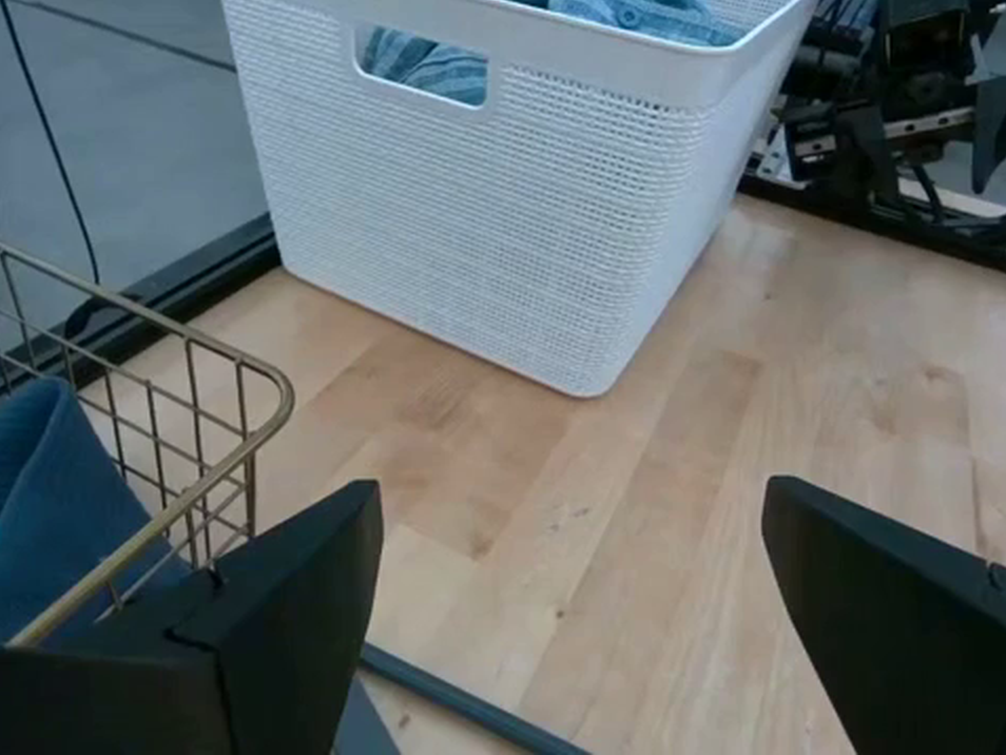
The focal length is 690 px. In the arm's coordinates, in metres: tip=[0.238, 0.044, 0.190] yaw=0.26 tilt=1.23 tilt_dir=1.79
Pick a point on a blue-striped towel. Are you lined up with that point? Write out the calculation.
Blue-striped towel: pixel (408, 60)
Spot straight below the gripper: below the picture
Error right in the picture ≈ -0.066 m
Error up in the picture ≈ 0.349 m
Picture right, in the arm's axes = (cos(yaw), sin(yaw)) = (cos(0.26), sin(0.26)) = (0.966, 0.257)
Picture up, in the arm's axes = (-sin(yaw), cos(yaw)) = (-0.257, 0.966)
Move = error right · picture right + error up · picture up = -0.066 · (0.966, 0.257) + 0.349 · (-0.257, 0.966) = (-0.153, 0.320) m
Goal = tip + move = (0.238, 0.044) + (-0.153, 0.320) = (0.085, 0.364) m
Length of the move = √((-0.153)² + 0.320²) = 0.355 m
Lined up (within 0.02 m)? 0.355 ≥ 0.02, so no
